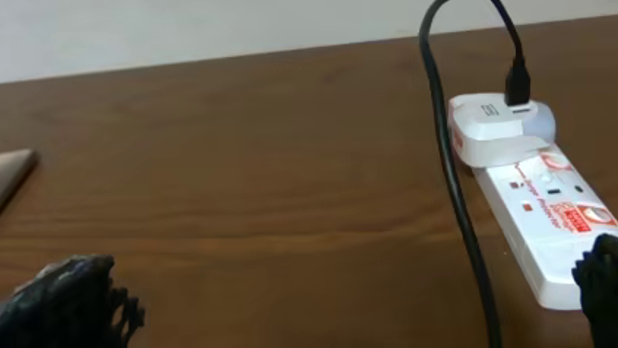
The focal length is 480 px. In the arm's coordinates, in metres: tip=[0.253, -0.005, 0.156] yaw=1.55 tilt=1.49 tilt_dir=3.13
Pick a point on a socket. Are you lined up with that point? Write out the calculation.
Socket: at (550, 215)
Where the gripper would land if lowered vertically: below the picture
Error right in the picture: about 0.121 m
Error up in the picture: about 0.161 m
Picture right, in the arm's axes = (cos(yaw), sin(yaw)) = (cos(1.55), sin(1.55)) = (0.021, 1.000)
Picture up, in the arm's axes = (-sin(yaw), cos(yaw)) = (-1.000, 0.021)
Move = error right * picture right + error up * picture up = 0.121 * (0.021, 1.000) + 0.161 * (-1.000, 0.021) = (-0.158, 0.124) m
Target = tip + move = (0.253, -0.005) + (-0.158, 0.124) = (0.095, 0.119) m
Distance to move = sqrt((-0.158)^2 + 0.124^2) = 0.201 m
Lined up (within 0.02 m)? 0.201 >= 0.02, so no
